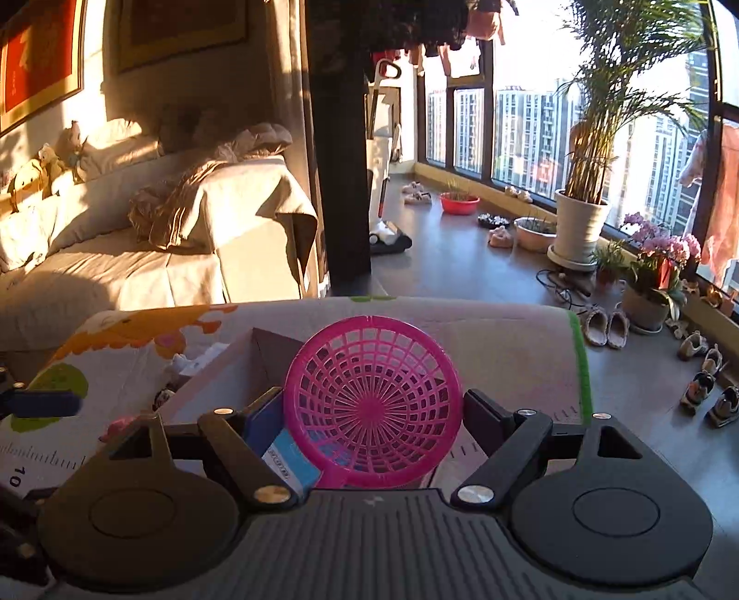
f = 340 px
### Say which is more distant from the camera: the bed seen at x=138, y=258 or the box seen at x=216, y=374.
The bed is farther.

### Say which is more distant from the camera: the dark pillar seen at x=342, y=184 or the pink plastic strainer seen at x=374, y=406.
The dark pillar is farther.

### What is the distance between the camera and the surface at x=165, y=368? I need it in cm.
35.6 cm from the camera.

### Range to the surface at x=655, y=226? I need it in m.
It's about 1.129 m away.

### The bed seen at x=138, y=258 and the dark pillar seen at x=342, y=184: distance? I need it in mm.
~885 mm

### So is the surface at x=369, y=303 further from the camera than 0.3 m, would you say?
Yes.

